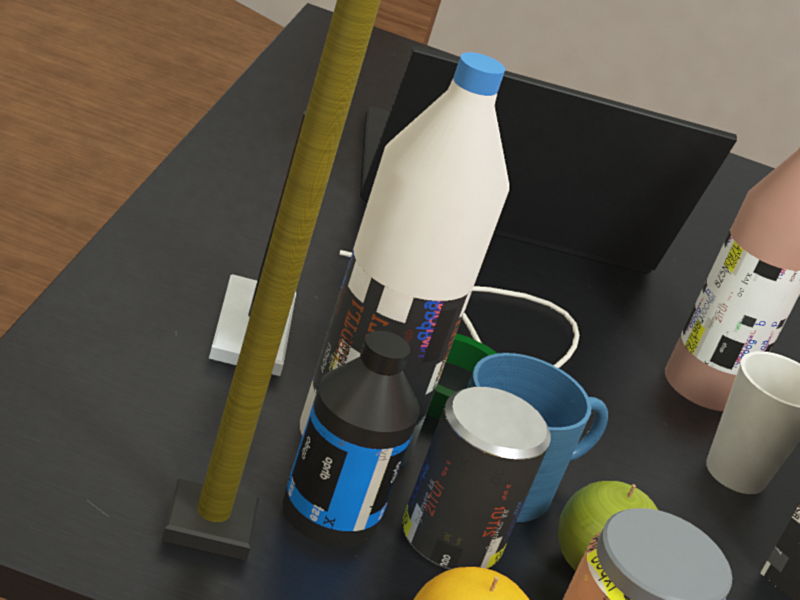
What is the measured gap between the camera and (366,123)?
1508 mm

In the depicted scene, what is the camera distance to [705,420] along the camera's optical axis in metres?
1.21

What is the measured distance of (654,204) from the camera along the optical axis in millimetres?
1342

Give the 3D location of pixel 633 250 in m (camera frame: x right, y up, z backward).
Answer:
(0.234, 0.050, -1.393)

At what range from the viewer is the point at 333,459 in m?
0.91

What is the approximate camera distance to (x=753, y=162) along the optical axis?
1770mm

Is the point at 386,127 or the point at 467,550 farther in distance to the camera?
the point at 386,127

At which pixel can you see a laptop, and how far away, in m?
(572, 163), 1.312 m

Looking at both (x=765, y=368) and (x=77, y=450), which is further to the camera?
(x=765, y=368)

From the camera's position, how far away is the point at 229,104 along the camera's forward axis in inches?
58.04

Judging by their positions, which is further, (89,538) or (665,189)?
(665,189)

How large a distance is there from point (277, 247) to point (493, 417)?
0.21 m

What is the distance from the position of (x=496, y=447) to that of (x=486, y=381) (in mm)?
151

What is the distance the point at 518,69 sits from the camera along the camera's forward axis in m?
3.75

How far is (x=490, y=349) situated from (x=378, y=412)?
0.29 meters

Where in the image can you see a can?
(475, 478)

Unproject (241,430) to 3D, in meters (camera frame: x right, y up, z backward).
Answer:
(-0.099, -0.081, -0.866)

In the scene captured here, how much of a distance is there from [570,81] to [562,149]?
7.990ft

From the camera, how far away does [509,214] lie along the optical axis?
137.1 centimetres
